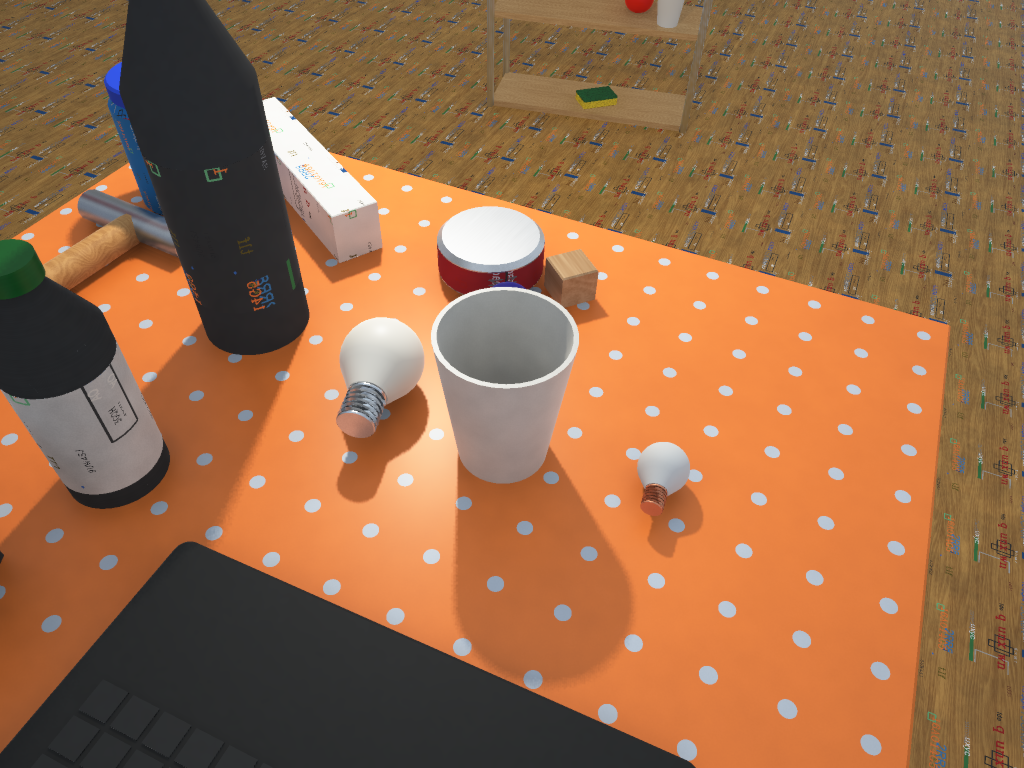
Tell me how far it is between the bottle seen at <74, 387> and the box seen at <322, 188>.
~0.287 meters

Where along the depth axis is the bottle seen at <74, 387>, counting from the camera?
It's 0.397 meters away.

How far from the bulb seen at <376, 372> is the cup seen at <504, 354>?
They're about 0.081 meters apart.

